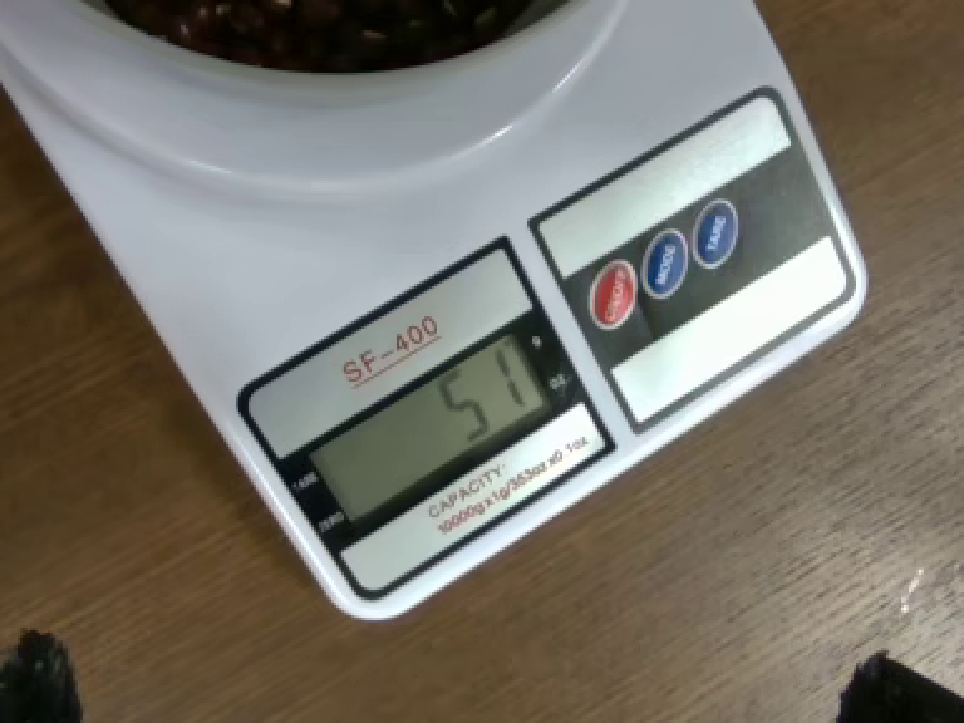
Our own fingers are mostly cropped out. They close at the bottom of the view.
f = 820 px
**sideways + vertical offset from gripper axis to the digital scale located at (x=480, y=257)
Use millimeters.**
right by 2, then up by 24

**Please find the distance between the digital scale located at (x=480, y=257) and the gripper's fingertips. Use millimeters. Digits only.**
105

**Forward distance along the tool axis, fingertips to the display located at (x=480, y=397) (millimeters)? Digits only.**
93

